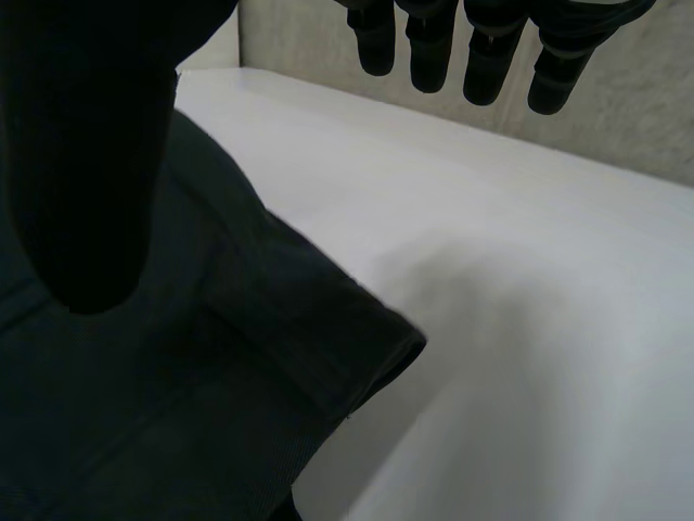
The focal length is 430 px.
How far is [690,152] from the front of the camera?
1.460ft

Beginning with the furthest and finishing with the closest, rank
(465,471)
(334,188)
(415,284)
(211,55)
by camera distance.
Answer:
(211,55) → (334,188) → (415,284) → (465,471)

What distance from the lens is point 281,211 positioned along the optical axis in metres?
0.30

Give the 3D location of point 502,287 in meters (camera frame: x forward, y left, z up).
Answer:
(0.244, -0.091, -0.017)

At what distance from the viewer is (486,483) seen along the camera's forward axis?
141 mm

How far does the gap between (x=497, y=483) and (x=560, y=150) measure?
49.4 cm

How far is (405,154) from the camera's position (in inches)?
17.45

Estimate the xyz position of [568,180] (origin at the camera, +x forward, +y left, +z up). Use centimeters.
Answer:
(42.7, -22.7, 7.7)

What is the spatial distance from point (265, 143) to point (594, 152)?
38.6 cm

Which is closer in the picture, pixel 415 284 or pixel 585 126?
pixel 415 284

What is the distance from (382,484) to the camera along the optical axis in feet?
0.45

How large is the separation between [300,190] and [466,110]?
36.4 centimetres

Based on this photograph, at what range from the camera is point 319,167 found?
0.39 metres

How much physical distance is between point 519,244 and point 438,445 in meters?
0.18

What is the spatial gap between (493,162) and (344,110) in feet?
0.80

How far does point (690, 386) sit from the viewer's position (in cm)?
18.9

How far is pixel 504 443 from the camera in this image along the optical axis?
6.10 inches

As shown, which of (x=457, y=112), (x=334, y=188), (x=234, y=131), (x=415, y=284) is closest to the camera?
(x=415, y=284)

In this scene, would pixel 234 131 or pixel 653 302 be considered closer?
pixel 653 302

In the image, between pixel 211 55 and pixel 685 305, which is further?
pixel 211 55

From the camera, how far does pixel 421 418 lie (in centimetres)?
16.2

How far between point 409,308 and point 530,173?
11.43 inches

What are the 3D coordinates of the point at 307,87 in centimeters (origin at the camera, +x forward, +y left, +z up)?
(73.4, 6.2, 29.2)
